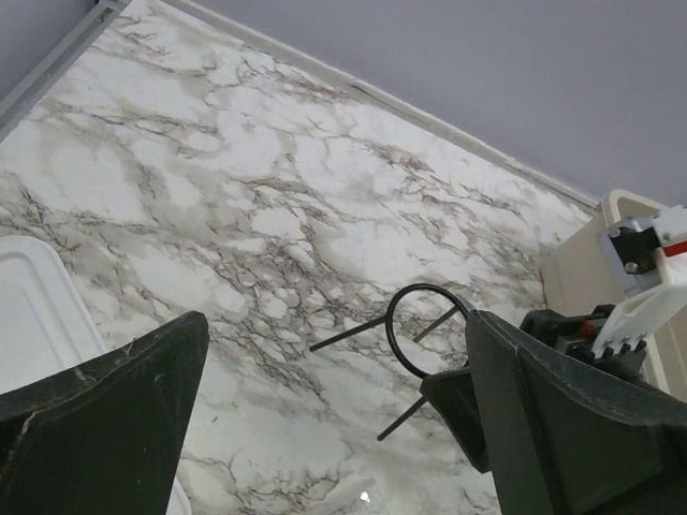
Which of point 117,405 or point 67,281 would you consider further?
point 67,281

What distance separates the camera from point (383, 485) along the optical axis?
1.367 ft

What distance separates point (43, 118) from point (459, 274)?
1.562 feet

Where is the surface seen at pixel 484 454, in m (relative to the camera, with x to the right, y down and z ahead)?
(0.083, 0.116, 0.268)

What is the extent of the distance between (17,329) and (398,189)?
42.1cm

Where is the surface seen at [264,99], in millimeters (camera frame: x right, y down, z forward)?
(-98, -197, 585)

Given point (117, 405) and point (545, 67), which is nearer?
point (117, 405)

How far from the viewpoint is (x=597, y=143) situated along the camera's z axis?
0.68 metres

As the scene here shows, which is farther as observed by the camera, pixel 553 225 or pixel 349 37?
pixel 553 225

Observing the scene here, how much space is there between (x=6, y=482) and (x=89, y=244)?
0.41 metres

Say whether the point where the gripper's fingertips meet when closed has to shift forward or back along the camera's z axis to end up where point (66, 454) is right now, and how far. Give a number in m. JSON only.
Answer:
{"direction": "back", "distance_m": 0.073}

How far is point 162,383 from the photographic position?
113 mm

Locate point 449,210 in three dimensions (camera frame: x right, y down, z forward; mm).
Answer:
(140, -61, 609)

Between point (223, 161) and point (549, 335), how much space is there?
1.310 ft

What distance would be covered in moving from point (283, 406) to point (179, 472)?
98 mm

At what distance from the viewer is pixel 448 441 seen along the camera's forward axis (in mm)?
458

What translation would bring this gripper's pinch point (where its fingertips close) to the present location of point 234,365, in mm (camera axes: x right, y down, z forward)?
(-97, 77, 273)

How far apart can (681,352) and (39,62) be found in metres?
0.84

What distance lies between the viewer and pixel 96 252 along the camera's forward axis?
0.43 m

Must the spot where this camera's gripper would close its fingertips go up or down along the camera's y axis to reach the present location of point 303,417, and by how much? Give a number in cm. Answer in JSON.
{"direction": "down", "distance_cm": 12.5}

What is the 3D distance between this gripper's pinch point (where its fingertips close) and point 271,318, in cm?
31.5

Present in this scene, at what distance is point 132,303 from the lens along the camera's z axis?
41.6cm

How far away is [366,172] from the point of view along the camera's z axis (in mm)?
588

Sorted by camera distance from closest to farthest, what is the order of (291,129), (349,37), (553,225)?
(291,129), (349,37), (553,225)

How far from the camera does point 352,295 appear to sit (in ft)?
1.63

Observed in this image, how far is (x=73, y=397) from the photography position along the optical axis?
81 mm

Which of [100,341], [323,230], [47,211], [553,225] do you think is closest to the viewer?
[100,341]
